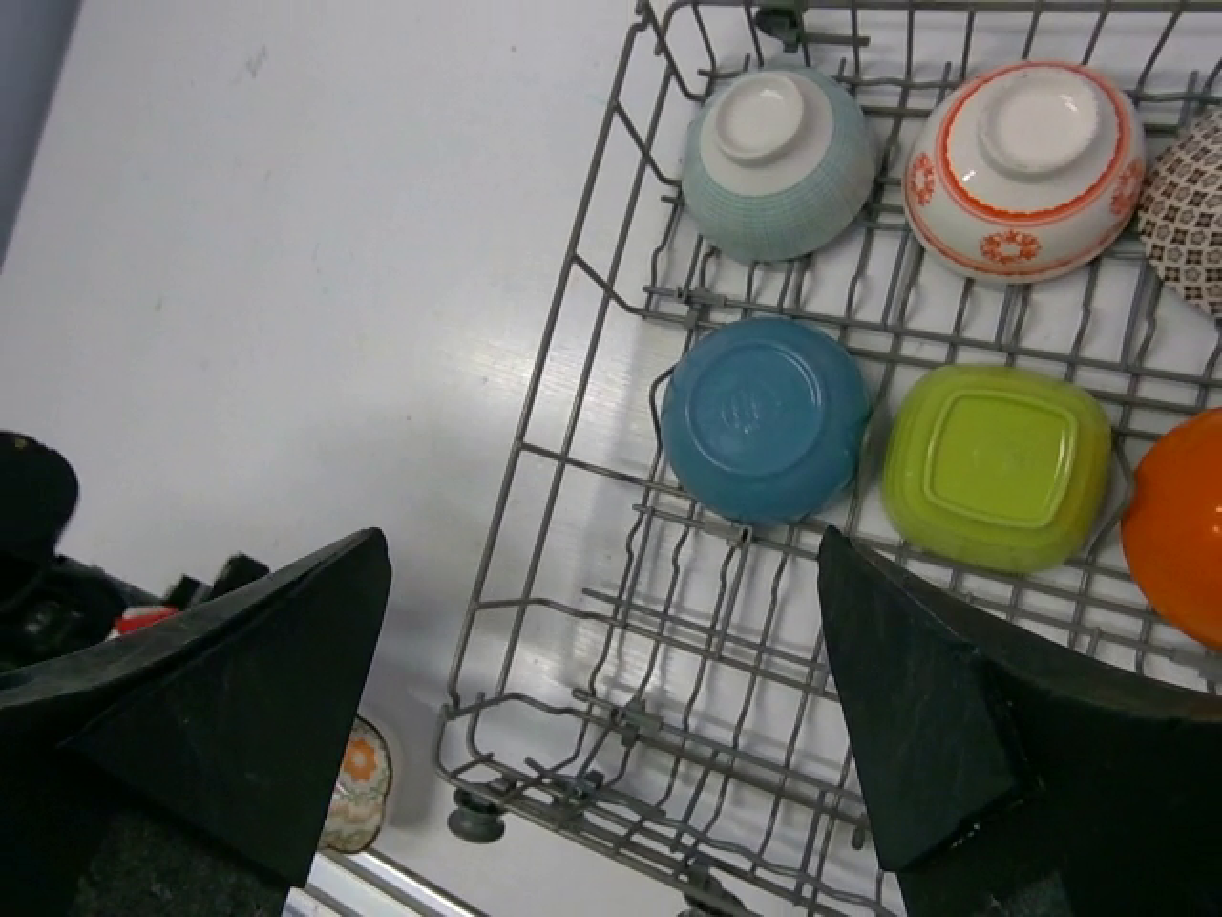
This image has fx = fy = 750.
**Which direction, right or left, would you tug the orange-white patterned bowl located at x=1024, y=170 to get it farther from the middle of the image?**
right

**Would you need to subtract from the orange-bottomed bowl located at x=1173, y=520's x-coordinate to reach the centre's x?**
yes

